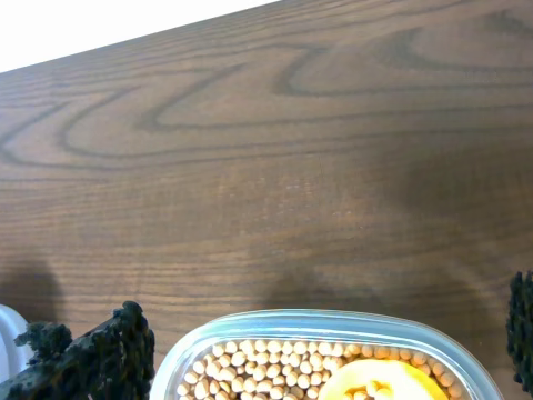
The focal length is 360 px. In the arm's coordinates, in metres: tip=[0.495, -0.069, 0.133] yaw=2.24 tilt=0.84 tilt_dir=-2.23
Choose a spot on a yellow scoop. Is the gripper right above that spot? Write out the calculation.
Yellow scoop: pixel (391, 373)
Where the gripper would land: (358, 335)
Gap right in the image ≈ 0.013 m
Gap up in the image ≈ -0.016 m
Image right, in the arm's axes = (cos(yaw), sin(yaw)) = (cos(2.24), sin(2.24)) = (-0.620, 0.784)
Image up, in the arm's axes = (-sin(yaw), cos(yaw)) = (-0.784, -0.620)
Move = gap right · image right + gap up · image up = 0.013 · (-0.620, 0.784) + (-0.016) · (-0.784, -0.620) = (0.004, 0.020) m
New position = tip + move = (0.495, -0.069) + (0.004, 0.020) = (0.499, -0.049) m
Distance to move = √(0.004² + 0.020²) = 0.02040 m
Lined up (within 0.02 m)? 0.02040 ≥ 0.02, so no
